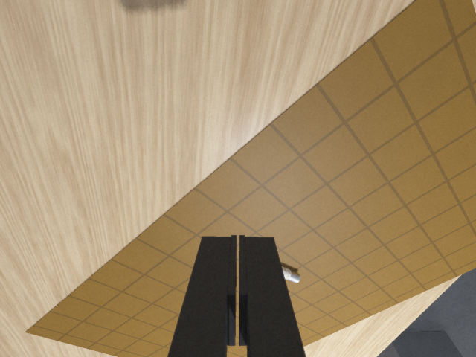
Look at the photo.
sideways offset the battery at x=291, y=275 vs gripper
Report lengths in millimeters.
55 millimeters to the right
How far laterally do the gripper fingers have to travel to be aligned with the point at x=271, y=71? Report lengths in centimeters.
2.1 centimeters to the right
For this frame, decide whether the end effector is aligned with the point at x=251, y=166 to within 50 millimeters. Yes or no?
Yes
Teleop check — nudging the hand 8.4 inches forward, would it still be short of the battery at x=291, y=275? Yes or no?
No
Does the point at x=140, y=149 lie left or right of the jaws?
Left
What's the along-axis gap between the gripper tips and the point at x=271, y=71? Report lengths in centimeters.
Approx. 7.4 centimeters
